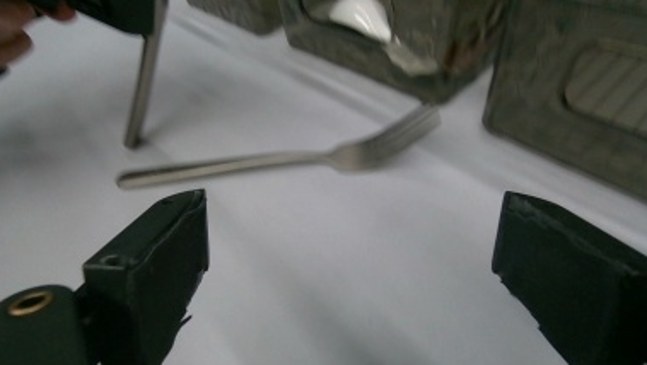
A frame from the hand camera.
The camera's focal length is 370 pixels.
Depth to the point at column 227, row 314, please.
6.2 inches.
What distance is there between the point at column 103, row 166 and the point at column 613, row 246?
10.3 inches.
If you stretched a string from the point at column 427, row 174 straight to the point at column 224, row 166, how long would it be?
4.4 inches.
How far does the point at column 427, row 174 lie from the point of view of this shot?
7.5 inches.
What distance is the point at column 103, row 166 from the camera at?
9.4 inches.
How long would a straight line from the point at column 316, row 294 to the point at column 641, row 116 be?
5.6 inches.
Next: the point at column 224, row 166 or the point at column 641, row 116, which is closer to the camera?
The point at column 641, row 116.
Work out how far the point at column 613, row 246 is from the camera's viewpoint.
2.6 inches.
